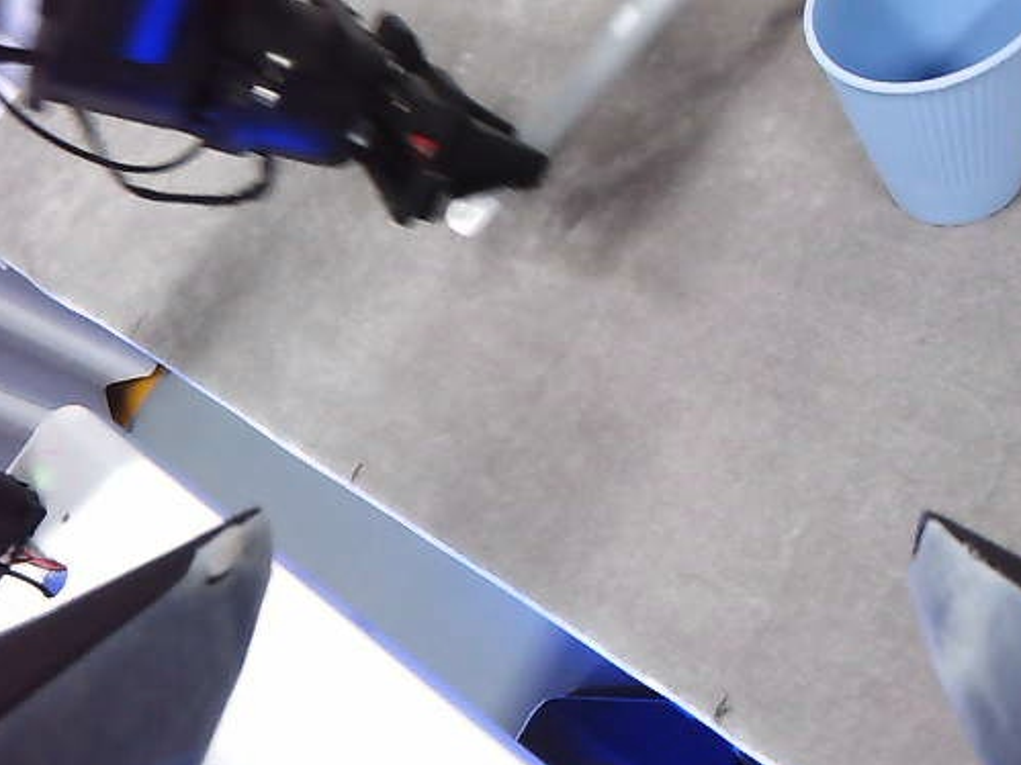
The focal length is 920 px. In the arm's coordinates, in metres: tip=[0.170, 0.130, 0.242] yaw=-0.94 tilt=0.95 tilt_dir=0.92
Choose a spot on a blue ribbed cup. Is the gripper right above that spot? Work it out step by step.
Blue ribbed cup: pixel (929, 11)
Spot straight below the gripper: (840, 740)
Error right in the picture: about 0.076 m
Error up in the picture: about 0.242 m
Picture right, in the arm's axes = (cos(yaw), sin(yaw)) = (cos(-0.94), sin(-0.94)) = (0.590, -0.808)
Picture up, in the arm's axes = (-sin(yaw), cos(yaw)) = (0.808, 0.590)
Move = error right * picture right + error up * picture up = 0.076 * (0.590, -0.808) + 0.242 * (0.808, 0.590) = (0.240, 0.081) m
New position = tip + move = (0.170, 0.130) + (0.240, 0.081) = (0.410, 0.211) m
Distance to move = sqrt(0.240^2 + 0.081^2) = 0.253 m
Lined up (within 0.02 m)? 0.253 >= 0.02, so no
